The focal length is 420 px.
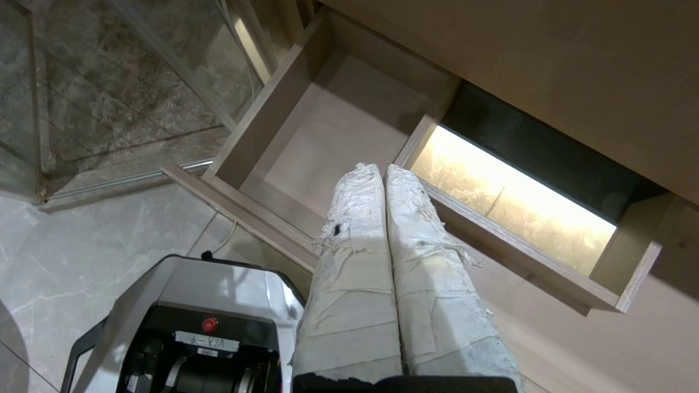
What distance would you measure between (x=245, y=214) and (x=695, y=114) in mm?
562

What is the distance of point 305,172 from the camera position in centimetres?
80.7

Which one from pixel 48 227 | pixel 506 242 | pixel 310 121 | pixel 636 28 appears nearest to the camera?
pixel 636 28

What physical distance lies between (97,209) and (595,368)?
117.6cm

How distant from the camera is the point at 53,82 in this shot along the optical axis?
1.159 meters

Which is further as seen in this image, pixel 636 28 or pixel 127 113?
pixel 127 113

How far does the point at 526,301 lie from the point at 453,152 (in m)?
0.307

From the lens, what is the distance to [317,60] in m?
0.807

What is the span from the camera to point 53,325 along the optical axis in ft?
3.376

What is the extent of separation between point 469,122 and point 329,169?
0.297 m

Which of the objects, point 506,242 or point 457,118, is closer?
point 506,242

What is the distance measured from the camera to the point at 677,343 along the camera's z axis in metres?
0.714

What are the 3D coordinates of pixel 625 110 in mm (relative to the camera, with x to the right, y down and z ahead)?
(328, -102, 499)

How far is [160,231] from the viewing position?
106.1 cm

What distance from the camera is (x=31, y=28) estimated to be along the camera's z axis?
3.770 ft

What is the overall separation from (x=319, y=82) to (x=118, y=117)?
2.058 ft

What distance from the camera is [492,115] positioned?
2.761ft

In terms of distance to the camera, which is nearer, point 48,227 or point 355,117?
point 355,117

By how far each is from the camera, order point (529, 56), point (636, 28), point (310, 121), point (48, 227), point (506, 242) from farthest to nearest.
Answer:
1. point (48, 227)
2. point (310, 121)
3. point (506, 242)
4. point (529, 56)
5. point (636, 28)

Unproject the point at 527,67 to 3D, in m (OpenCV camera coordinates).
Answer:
(0.223, -0.163, 0.530)

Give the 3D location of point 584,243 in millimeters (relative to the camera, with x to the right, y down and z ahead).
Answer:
(434, 88, 776)

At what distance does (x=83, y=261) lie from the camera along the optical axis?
1.059 m

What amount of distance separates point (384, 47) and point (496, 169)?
318mm
